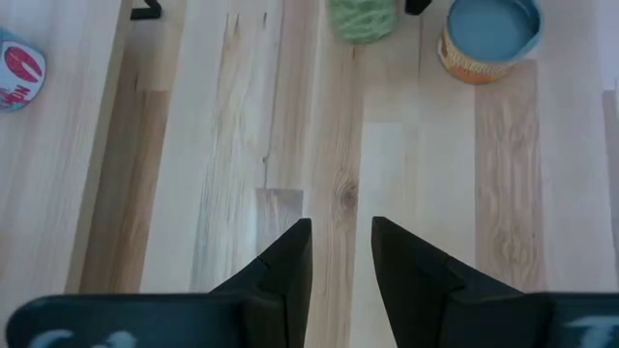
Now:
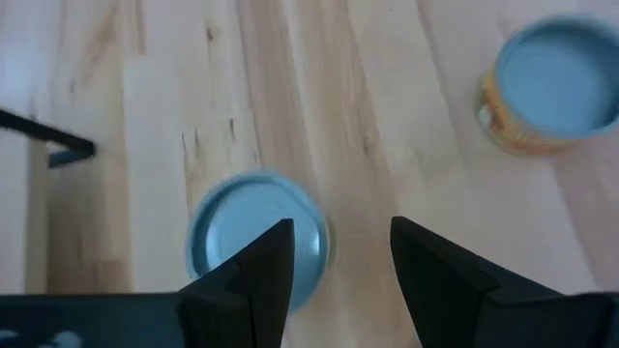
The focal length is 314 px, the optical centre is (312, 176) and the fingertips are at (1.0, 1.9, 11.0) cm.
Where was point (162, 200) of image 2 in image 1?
[203, 60]
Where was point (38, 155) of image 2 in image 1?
[127, 6]
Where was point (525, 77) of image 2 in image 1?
[469, 21]
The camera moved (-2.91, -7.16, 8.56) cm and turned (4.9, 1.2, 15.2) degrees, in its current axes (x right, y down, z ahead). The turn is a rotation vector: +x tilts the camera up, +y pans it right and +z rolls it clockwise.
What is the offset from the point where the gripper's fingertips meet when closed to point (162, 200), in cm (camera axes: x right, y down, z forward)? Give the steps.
Match in image 1: (203, 60)
Lens distortion: small
With the camera's turn undone = (203, 60) rotated by (-4.9, -1.2, -15.2) degrees = (175, 121)
Shift in y = 121 − 200 = -79 px
Pixels from centre = 121 − 176 = -55 px
Depth = (focal length × move down − pixels from centre × move ahead) / shift = (314 × (-7.16) − (-55) × 8.56) / (-79) = (-2248.24 − (-470.8)) / (-79) = -1777.44 / (-79) = 22.5 cm
Right of the camera = (x − centre x) × depth / focal length = (162 − 312) × 22.5 / 314 = -10.7 cm
Down from the camera = (y − centre y) × depth / focal length = (200 − 176) × 22.5 / 314 = 1.7 cm
Offset = (right, down, depth) − fingertips = (-10.7, 1.7, 22.5) − (1.0, 1.9, 11.0) = (-11.7, -0.2, 11.5) cm
Between the fingers? no
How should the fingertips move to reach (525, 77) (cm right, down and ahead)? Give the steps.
Match in image 1: (469, 21)
Lens distortion: small
With the camera's turn undone = (469, 21) rotated by (-4.9, -1.2, -15.2) degrees = (414, 21)
Shift in x = 414 − 525 = -111 px
Pixels from centre = 414 − 312 = 102 px
Depth = (focal length × move right − pixels from centre × move ahead) / shift = (314 × (-2.91) − 102 × 8.56) / (-111) = (-913.74 − 873.12) / (-111) = -1786.86 / (-111) = 16.1 cm
Right of the camera ≈ 11.1 cm
Down from the camera ≈ -5.1 cm
Offset = (right, down, depth) − fingertips = (11.1, -5.1, 16.1) − (1.0, 1.9, 11.0) = (10.1, -7.0, 5.1) cm
Between the fingers? no
